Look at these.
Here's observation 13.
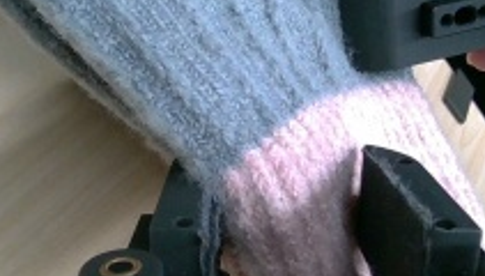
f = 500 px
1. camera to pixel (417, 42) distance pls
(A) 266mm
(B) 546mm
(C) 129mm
(C) 129mm
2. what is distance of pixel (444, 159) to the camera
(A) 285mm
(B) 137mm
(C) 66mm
(B) 137mm
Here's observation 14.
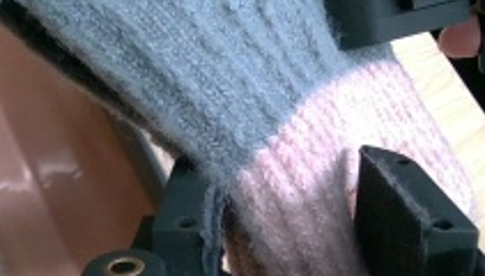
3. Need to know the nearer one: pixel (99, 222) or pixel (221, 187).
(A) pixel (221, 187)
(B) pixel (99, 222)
(A) pixel (221, 187)
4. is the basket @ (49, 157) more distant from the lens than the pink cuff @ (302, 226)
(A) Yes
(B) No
(A) Yes
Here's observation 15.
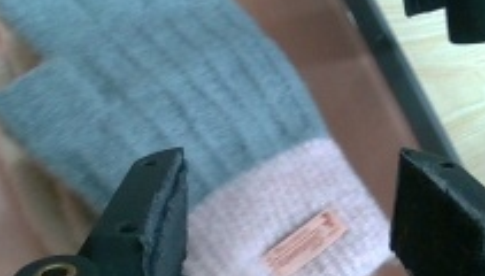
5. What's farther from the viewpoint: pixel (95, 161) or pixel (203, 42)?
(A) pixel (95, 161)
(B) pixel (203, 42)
(B) pixel (203, 42)
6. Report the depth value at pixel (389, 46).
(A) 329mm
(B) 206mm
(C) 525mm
(B) 206mm
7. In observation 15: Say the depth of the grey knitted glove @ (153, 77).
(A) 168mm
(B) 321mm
(A) 168mm
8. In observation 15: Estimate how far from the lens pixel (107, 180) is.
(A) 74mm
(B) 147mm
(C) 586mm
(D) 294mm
(B) 147mm
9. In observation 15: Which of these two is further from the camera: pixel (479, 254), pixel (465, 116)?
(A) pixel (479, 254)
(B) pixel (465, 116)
(B) pixel (465, 116)
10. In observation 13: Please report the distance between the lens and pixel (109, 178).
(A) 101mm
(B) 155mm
(B) 155mm
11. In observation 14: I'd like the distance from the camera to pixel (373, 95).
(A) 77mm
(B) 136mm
(B) 136mm
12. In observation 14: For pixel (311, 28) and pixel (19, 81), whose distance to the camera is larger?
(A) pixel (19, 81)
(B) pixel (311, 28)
(A) pixel (19, 81)
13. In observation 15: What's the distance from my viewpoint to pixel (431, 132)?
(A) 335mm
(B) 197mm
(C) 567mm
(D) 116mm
(B) 197mm
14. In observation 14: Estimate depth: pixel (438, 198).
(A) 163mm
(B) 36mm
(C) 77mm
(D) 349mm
(C) 77mm
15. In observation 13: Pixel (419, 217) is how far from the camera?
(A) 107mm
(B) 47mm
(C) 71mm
(C) 71mm
